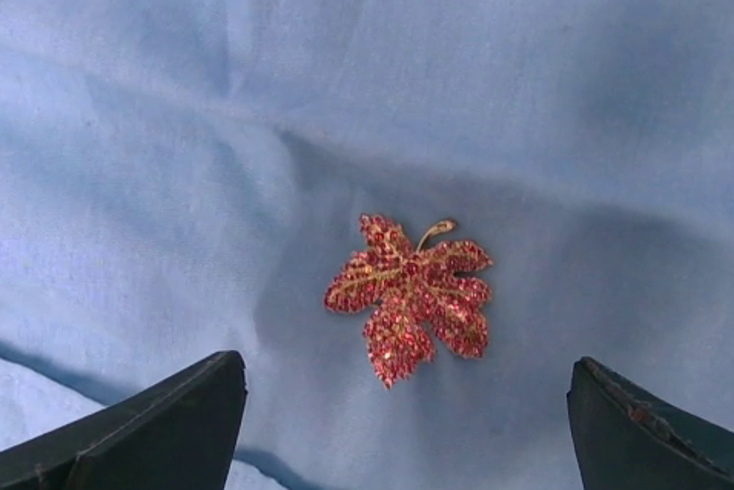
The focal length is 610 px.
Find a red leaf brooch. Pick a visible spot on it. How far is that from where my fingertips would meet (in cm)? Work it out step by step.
Where the fingertips would meet: pixel (403, 368), depth ~ 14.9 cm
Red leaf brooch: pixel (418, 284), depth ~ 15.5 cm
Forward = object depth - fingertip depth = 15.5 - 14.9 = 0.6 cm
Right of the fingertips ~ 0.4 cm
Down from the fingertips ~ -2.1 cm
Distance = sqrt(forward**2 + right**2 + down**2) = sqrt(0.6**2 + 0.4**2 + (-2.1)**2) = 2.2 cm
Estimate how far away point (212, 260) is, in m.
0.164
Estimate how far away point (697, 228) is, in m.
0.140
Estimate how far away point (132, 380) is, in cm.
17.9
